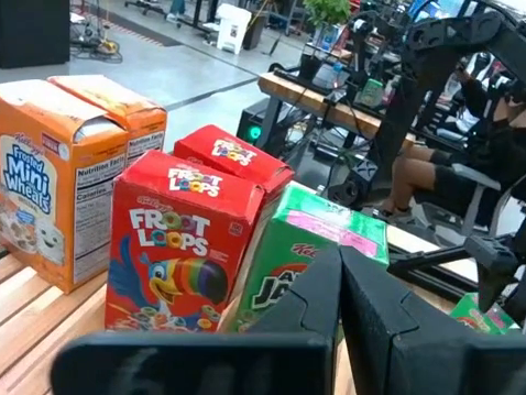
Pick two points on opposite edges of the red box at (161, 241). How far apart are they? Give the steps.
Actual span ≈ 7.7 cm
Edge pixels: (111, 238), (247, 248)
Span in pixels = sqrt((247 - 111)^2 + (248 - 238)^2) = 136 px
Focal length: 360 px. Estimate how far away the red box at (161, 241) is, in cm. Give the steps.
Distance from the camera = focal length * actual span / span in pixels = 360 * 7.7 / 136 = 20.4 cm
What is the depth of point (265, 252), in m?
0.21
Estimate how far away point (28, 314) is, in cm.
22.7
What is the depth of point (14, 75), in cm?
256.8
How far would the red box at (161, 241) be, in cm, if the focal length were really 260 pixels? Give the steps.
Distance from the camera = focal length * actual span / span in pixels = 260 * 7.7 / 136 = 14.7 cm
